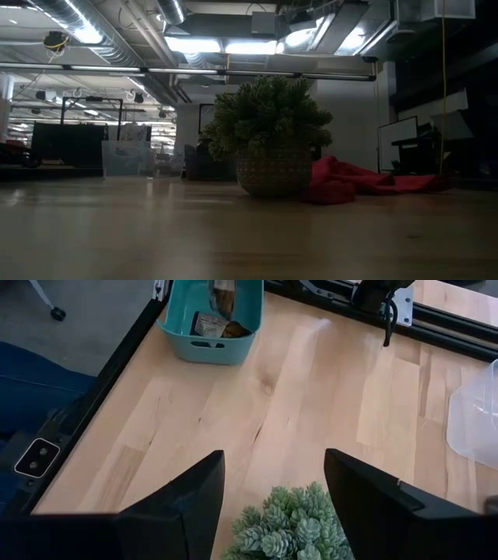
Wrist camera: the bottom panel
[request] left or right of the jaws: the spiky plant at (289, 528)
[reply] right
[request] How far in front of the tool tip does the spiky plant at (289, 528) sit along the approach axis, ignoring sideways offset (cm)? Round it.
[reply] 8 cm
